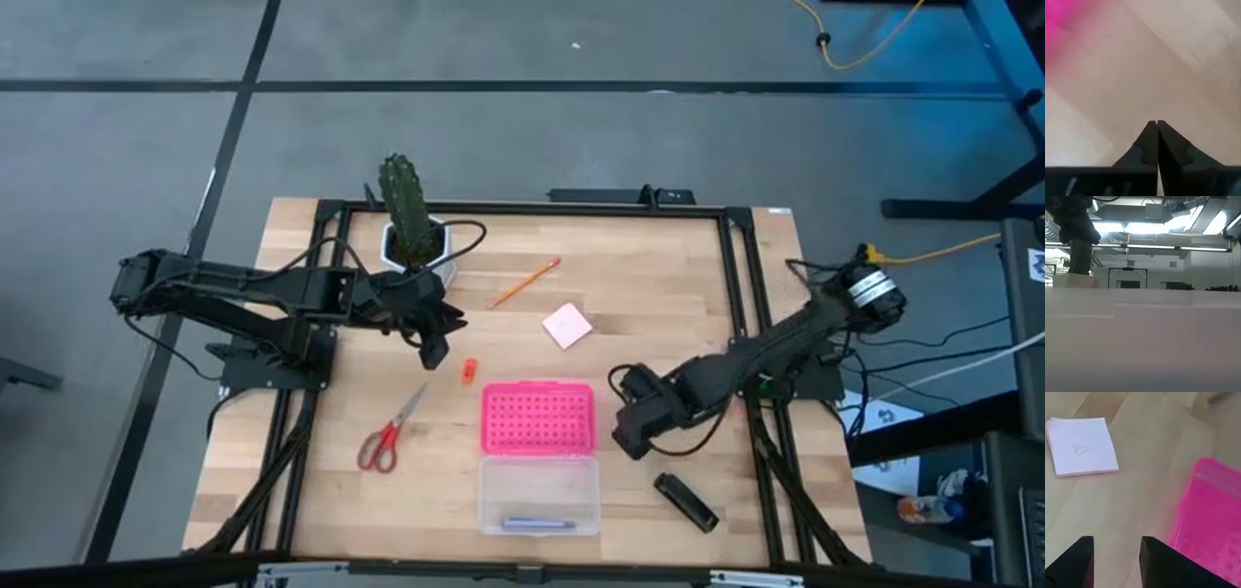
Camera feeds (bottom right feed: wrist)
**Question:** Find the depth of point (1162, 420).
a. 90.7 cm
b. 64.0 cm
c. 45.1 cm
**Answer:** c

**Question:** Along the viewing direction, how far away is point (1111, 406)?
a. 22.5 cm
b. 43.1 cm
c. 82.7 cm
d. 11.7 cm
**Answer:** b

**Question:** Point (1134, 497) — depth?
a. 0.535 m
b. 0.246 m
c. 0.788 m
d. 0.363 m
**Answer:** d

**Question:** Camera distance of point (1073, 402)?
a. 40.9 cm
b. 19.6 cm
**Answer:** a

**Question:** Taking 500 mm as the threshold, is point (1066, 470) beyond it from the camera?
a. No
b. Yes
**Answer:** a

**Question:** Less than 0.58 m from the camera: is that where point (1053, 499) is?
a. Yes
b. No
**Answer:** a

